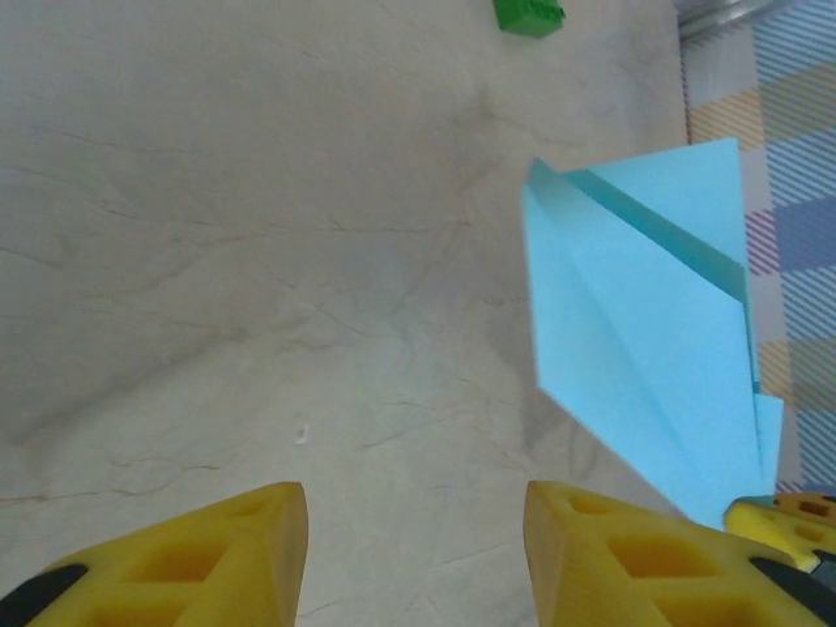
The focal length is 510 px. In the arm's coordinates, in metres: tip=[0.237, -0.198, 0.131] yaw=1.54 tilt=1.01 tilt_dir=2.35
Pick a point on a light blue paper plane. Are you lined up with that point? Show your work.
Light blue paper plane: pixel (645, 342)
Where the gripper would land if it went straight down: (156, 470)
Offset right in the picture ≈ 0.156 m
Offset up in the picture ≈ 0.047 m
Picture right, in the arm's axes = (cos(yaw), sin(yaw)) = (cos(1.54), sin(1.54)) = (0.031, 1.000)
Picture up, in the arm's axes = (-sin(yaw), cos(yaw)) = (-1.000, 0.031)
Move = offset right × picture right + offset up × picture up = 0.156 × (0.031, 1.000) + 0.047 × (-1.000, 0.031) = (-0.042, 0.157) m
New position = tip + move = (0.237, -0.198) + (-0.042, 0.157) = (0.195, -0.041) m
Length of the move = √((-0.042)² + 0.157²) = 0.163 m
Lined up (within 0.02 m)? 0.163 ≥ 0.02, so no
